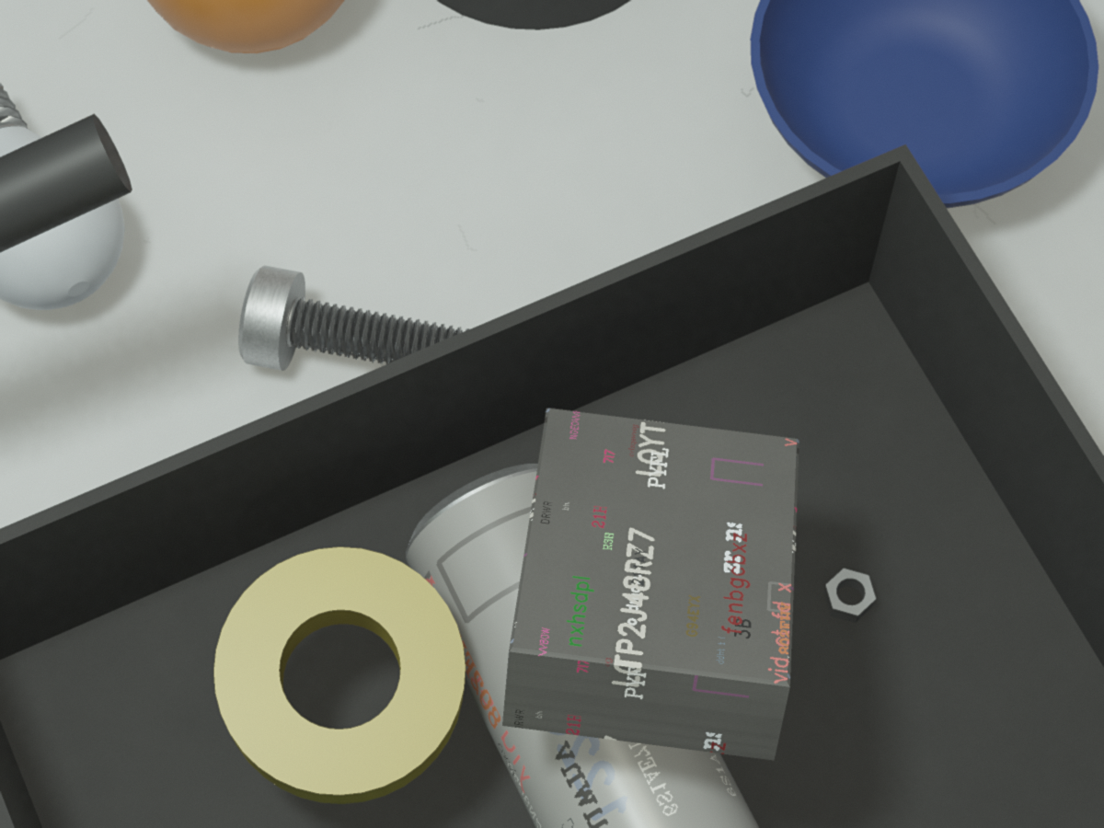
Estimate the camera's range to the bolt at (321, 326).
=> Roughly 0.692 meters
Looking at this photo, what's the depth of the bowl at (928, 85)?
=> Roughly 0.749 meters
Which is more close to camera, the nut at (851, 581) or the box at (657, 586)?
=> The box
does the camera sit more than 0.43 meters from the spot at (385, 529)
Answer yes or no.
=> Yes
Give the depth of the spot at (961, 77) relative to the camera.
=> Roughly 0.750 meters
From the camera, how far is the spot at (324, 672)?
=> Roughly 0.666 meters
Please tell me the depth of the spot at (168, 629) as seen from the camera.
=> Roughly 0.671 meters
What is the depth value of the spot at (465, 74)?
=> Roughly 0.755 meters
